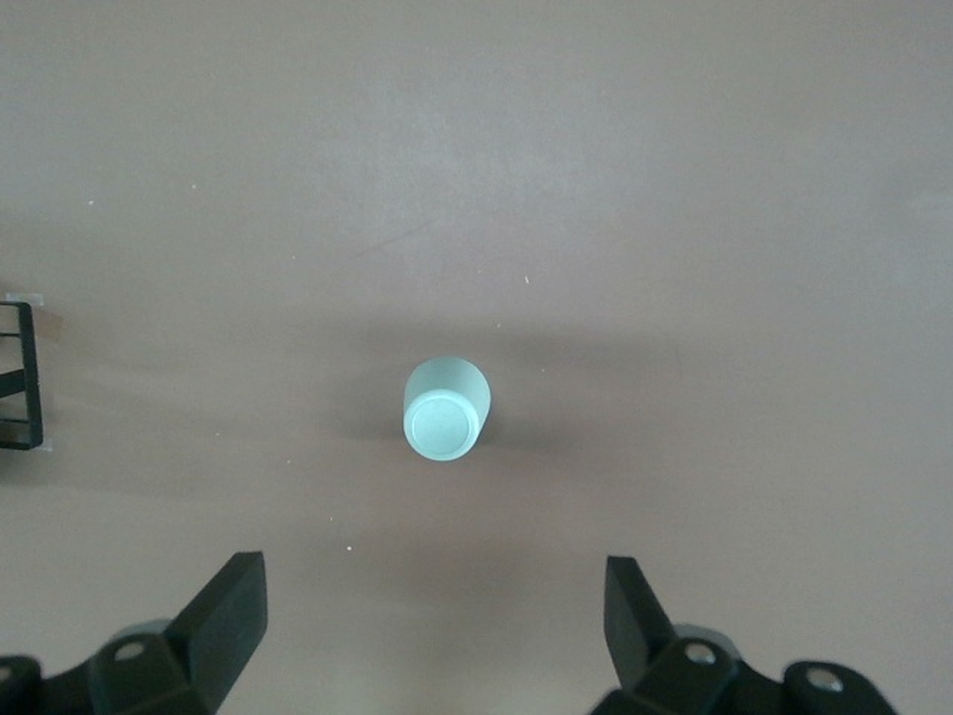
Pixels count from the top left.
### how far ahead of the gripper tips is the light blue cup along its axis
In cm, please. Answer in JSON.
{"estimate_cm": 26.8}

